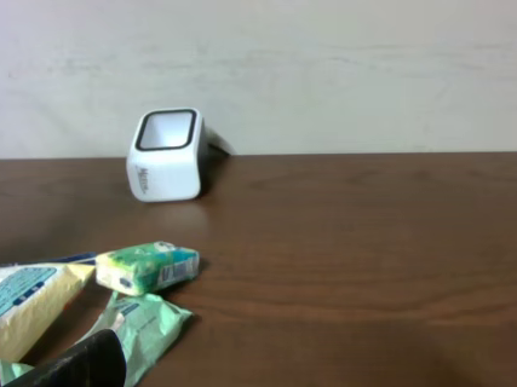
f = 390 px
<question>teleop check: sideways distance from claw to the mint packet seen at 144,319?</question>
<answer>Roughly 0.126 m left.</answer>
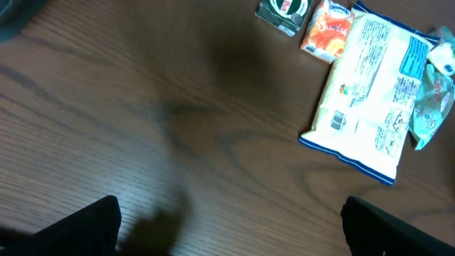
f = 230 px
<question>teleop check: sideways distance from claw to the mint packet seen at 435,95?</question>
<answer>Roughly 0.304 m right.</answer>
